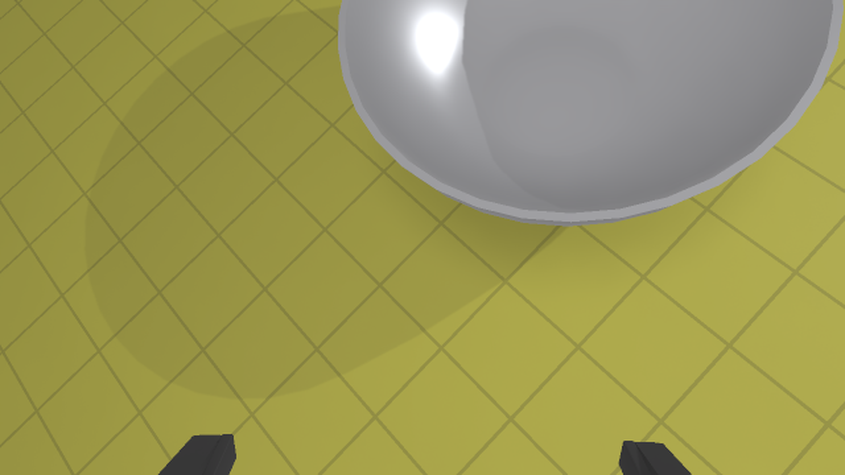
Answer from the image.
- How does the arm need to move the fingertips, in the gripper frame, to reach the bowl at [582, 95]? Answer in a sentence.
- The bowl is 75 mm to the right, 52 mm up and 169 mm forward.
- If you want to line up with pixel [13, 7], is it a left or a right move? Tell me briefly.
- Hmm, left.
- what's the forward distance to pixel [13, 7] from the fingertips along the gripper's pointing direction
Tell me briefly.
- 299 mm ahead.
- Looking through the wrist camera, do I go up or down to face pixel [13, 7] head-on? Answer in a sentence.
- Go up.
